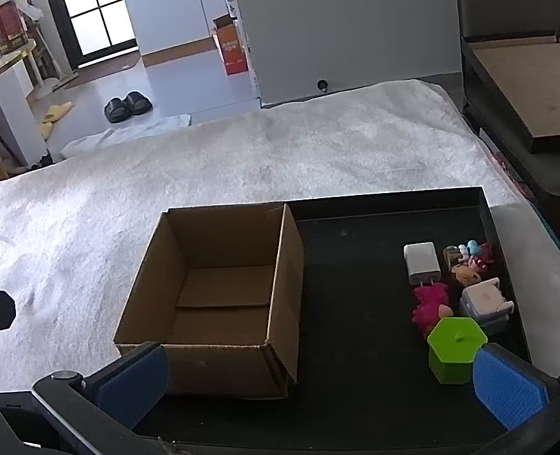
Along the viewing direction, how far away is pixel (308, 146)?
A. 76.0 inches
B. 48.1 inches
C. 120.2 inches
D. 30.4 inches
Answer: D
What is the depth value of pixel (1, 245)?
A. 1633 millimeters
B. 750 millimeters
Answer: B
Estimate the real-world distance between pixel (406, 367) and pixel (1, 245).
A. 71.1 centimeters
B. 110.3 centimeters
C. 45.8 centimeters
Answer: A
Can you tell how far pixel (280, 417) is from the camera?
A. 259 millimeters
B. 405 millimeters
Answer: B
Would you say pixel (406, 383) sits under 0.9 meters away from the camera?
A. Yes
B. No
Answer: A
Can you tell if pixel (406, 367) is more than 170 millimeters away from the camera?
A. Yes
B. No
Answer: A
